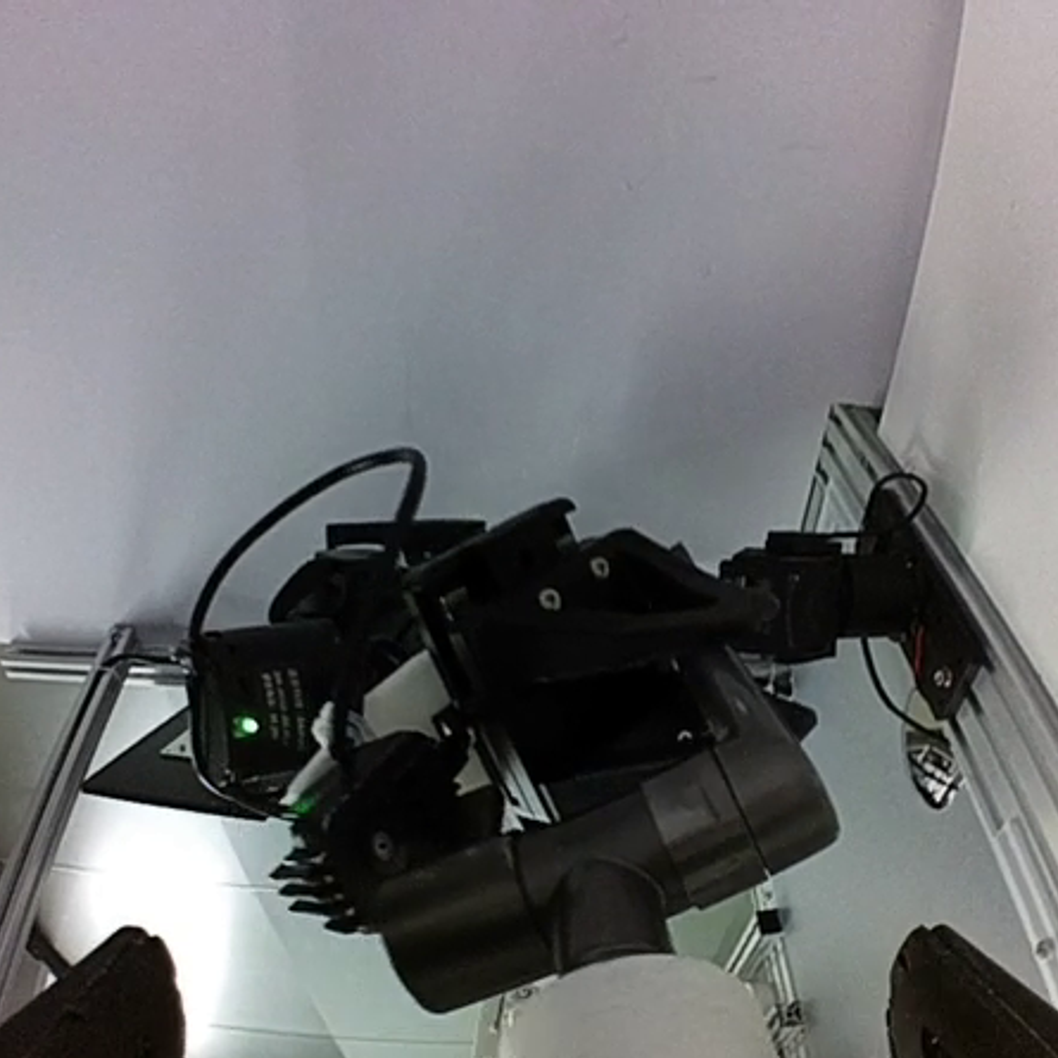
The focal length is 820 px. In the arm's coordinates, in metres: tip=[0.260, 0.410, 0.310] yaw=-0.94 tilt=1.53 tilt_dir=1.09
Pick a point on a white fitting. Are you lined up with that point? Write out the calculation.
White fitting: pixel (650, 1047)
Going straight down, the gripper lands at: (659, 980)
Offset right in the image ≈ 0.001 m
Offset up in the image ≈ -0.008 m
Image right, in the arm's axes = (cos(yaw), sin(yaw)) = (cos(-0.94), sin(-0.94)) = (0.590, -0.808)
Image up, in the arm's axes = (-sin(yaw), cos(yaw)) = (0.808, 0.590)
Move = offset right × image right + offset up × image up = 0.001 × (0.590, -0.808) + (-0.008) × (0.808, 0.590) = (-0.006, -0.006) m
New position = tip + move = (0.260, 0.410) + (-0.006, -0.006) = (0.254, 0.404) m
Length of the move = √((-0.006)² + (-0.006)²) = 0.008 m
Lined up (within 0.02 m)? 0.008 < 0.02, so yes
